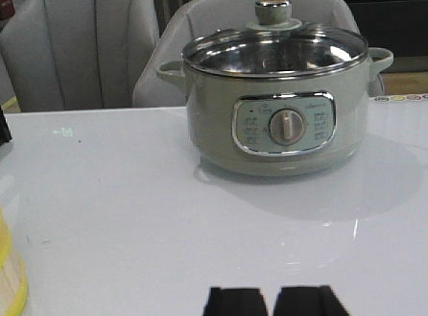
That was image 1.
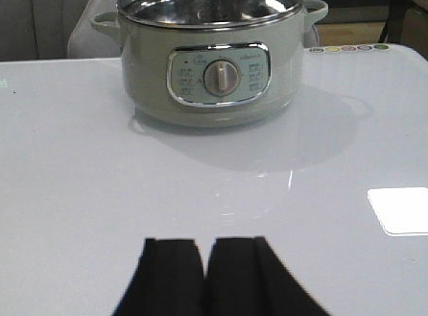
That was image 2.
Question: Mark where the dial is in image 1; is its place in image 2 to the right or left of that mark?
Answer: left

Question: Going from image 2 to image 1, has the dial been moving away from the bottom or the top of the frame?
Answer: the top

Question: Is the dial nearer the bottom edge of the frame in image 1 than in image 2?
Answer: yes

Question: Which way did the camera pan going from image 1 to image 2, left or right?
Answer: right

